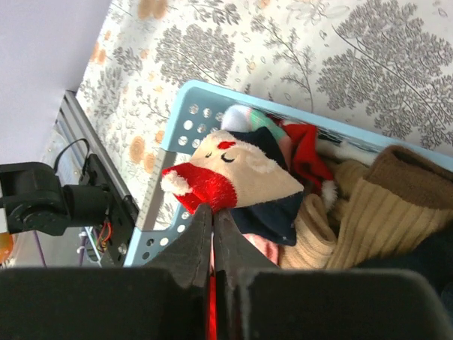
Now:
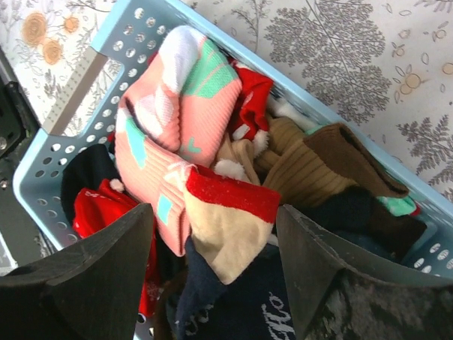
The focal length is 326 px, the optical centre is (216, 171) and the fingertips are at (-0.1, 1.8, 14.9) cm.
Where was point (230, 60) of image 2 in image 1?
[277, 121]
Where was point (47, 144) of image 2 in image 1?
[142, 240]
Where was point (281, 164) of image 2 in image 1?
[351, 211]
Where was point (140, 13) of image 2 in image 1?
[194, 108]
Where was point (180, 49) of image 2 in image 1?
[229, 126]
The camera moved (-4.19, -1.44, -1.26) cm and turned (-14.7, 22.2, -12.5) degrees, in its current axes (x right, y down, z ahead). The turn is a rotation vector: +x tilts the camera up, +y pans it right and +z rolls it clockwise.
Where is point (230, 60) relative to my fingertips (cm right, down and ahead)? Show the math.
Same point in image 1: (277, 121)
Lens distortion: small
With the camera's turn undone = (277, 121) rotated by (14.7, -22.2, 12.5) degrees = (169, 31)
Shift in x = 169 − 230 = -61 px
Pixels from centre = 169 − 216 = -47 px
Depth = (focal length × move right − pixels from centre × move ahead) ÷ shift = (326 × (-4.19) − (-47) × (-1.26)) ÷ (-61) = (-1365.94 − 59.22) ÷ (-61) = -1425.16 ÷ (-61) = 23.4 cm
Right of the camera = (x − centre x) × depth ÷ focal length = (230 − 216) × 23.4 ÷ 326 = 1.0 cm
Down from the camera = (y − centre y) × depth ÷ focal length = (60 − 171) × 23.4 ÷ 326 = -8.0 cm
Offset = (right, down, depth) − fingertips = (1.0, -8.0, 23.4) − (-0.1, 1.8, 14.9) = (1.1, -9.8, 8.5) cm
Between the fingers? no
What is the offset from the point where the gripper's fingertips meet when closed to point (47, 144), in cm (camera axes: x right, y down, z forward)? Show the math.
Same point in image 1: (142, 240)
Lens distortion: small
With the camera's turn undone = (142, 240) rotated by (14.7, -22.2, 12.5) degrees = (-16, 124)
Shift in x = -16 − 47 = -63 px
Pixels from centre = -16 − 216 = -232 px
Depth = (focal length × move right − pixels from centre × move ahead) ÷ shift = (326 × (-4.19) − (-232) × (-1.26)) ÷ (-63) = (-1365.94 − 292.32) ÷ (-63) = -1658.26 ÷ (-63) = 26.3 cm
Right of the camera = (x − centre x) × depth ÷ focal length = (47 − 216) × 26.3 ÷ 326 = -13.6 cm
Down from the camera = (y − centre y) × depth ÷ focal length = (144 − 171) × 26.3 ÷ 326 = -2.2 cm
Offset = (right, down, depth) − fingertips = (-13.6, -2.2, 26.3) − (-0.1, 1.8, 14.9) = (-13.5, -4.0, 11.4) cm
Between the fingers? no
